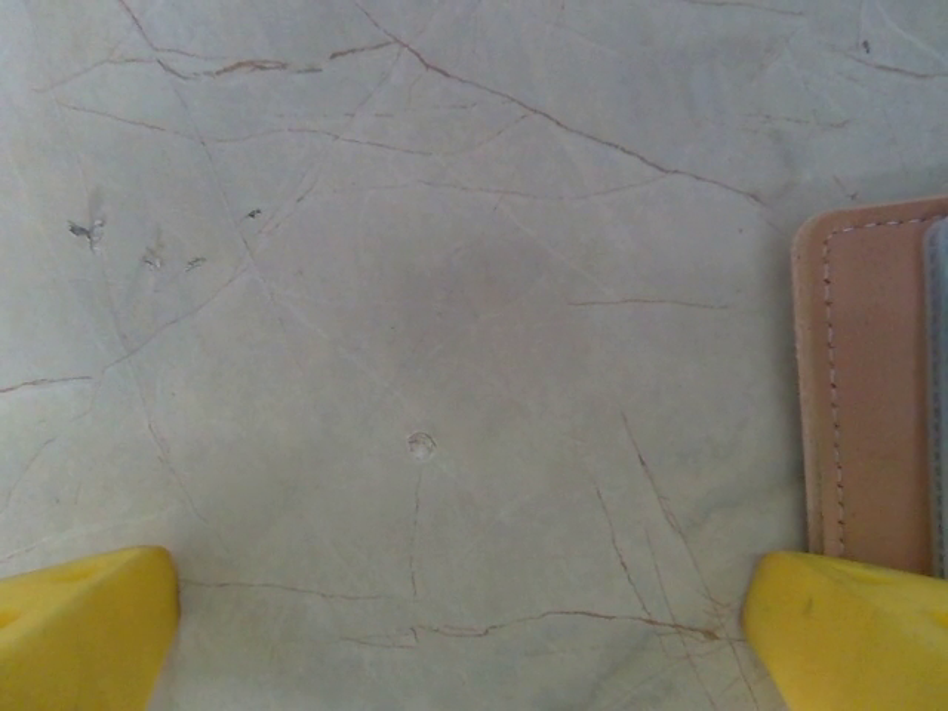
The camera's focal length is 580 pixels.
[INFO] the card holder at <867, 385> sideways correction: Right: 2.3 inches
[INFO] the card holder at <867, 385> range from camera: 3.3 inches
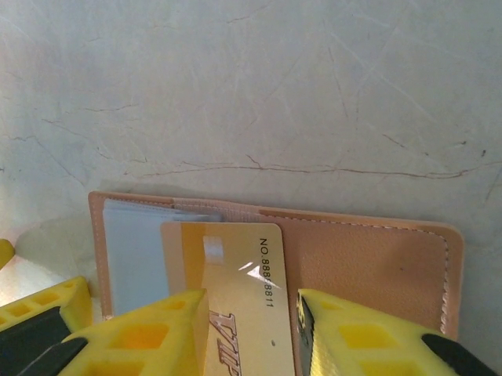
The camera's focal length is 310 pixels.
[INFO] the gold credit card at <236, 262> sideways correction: Left: 0.2 inches
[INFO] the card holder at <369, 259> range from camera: 3.7 inches
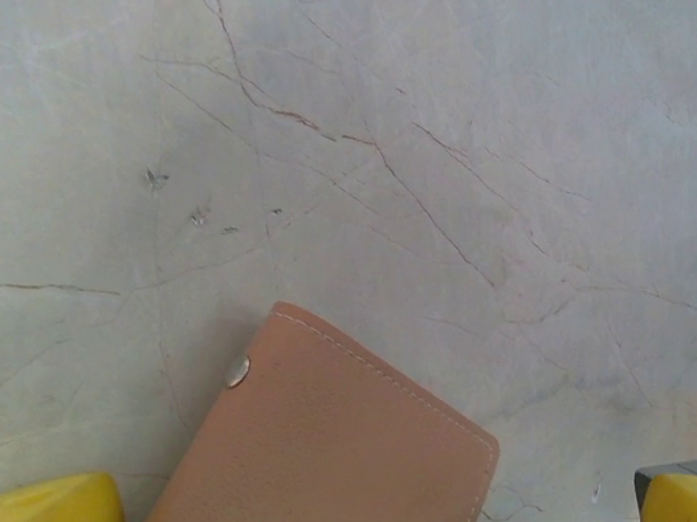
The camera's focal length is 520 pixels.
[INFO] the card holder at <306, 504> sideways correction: Left: 0.6 inches
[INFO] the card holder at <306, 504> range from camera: 3.8 inches
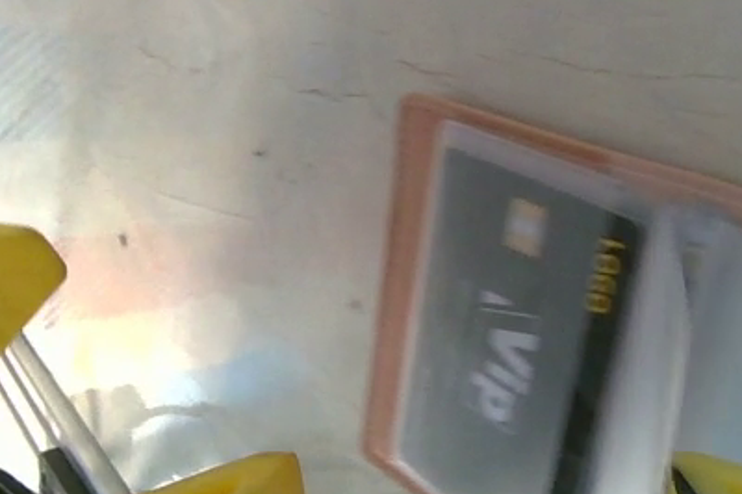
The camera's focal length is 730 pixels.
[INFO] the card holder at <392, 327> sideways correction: Left: 0.9 inches
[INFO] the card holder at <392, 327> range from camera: 7.9 inches
